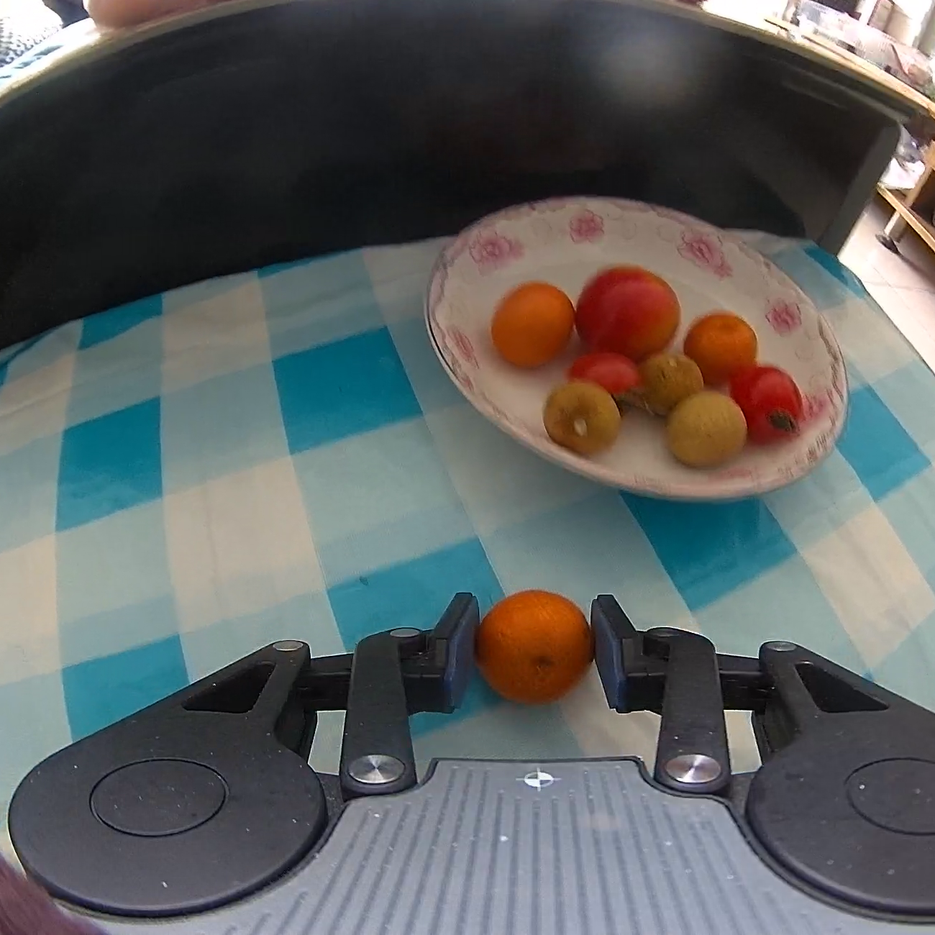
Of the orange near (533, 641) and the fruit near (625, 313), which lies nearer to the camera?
The orange
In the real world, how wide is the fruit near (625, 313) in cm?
4.1 cm
